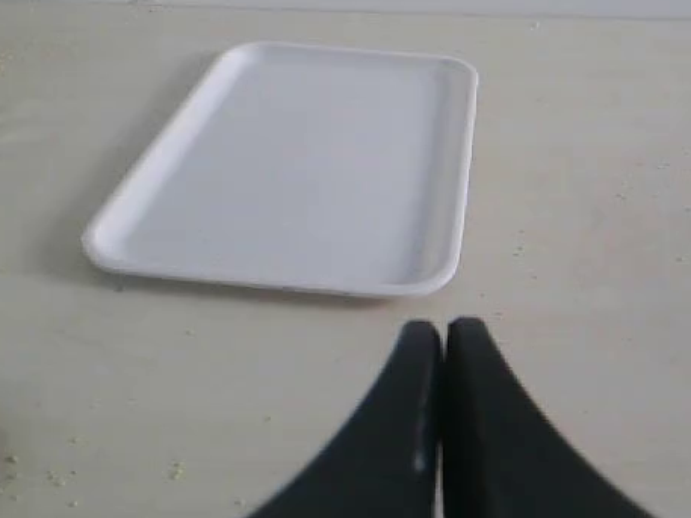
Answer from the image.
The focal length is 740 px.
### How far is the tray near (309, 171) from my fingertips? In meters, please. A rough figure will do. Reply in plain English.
About 0.36 metres from the tray.

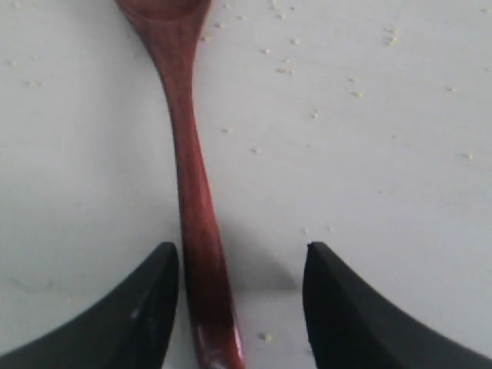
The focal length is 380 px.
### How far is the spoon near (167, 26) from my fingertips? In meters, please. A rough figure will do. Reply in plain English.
About 0.09 metres from the spoon near (167, 26).

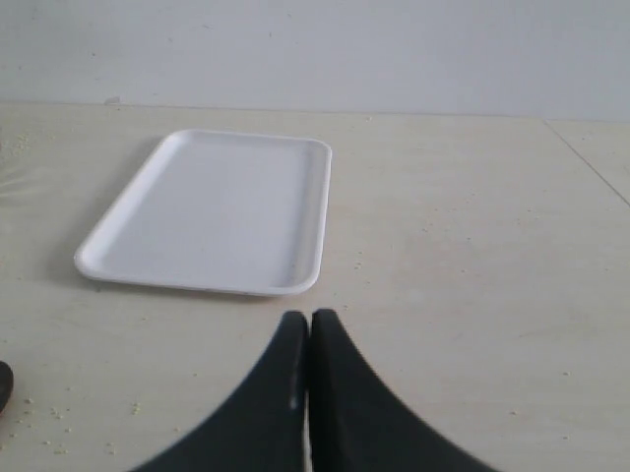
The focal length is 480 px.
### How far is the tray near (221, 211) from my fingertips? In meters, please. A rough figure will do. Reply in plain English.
About 0.36 metres from the tray.

